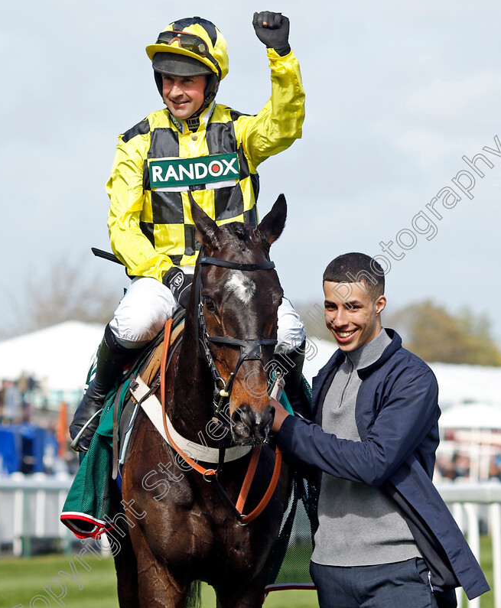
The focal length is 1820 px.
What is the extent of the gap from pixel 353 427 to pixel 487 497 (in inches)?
296

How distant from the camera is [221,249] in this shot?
640 cm

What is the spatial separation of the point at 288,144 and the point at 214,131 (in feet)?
1.54

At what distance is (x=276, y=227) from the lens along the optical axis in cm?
671

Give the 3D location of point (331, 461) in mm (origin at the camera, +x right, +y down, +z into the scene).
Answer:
(274, 533, 6163)

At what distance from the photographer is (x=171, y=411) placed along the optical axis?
7.17m

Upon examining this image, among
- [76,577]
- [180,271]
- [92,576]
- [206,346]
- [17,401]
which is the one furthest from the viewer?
[17,401]

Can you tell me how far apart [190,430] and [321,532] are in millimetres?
697

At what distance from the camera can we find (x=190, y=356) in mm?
6801

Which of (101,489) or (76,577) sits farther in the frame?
(76,577)

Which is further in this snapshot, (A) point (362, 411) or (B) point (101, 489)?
(B) point (101, 489)

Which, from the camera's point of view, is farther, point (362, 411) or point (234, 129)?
point (234, 129)

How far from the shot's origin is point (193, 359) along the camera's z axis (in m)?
6.75

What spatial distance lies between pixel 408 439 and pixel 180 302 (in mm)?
1923

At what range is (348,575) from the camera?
6.27 meters

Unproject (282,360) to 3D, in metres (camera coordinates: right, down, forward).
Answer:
(0.14, 0.24, 7.84)

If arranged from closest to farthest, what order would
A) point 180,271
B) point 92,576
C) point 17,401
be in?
point 180,271, point 92,576, point 17,401

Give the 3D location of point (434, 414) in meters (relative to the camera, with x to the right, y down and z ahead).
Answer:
(0.65, 0.39, 6.38)

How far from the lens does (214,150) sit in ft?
28.0

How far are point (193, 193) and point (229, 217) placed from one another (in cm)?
20

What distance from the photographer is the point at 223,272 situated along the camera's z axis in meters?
6.22

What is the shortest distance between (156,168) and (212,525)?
7.17 feet

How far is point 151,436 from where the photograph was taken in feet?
24.0
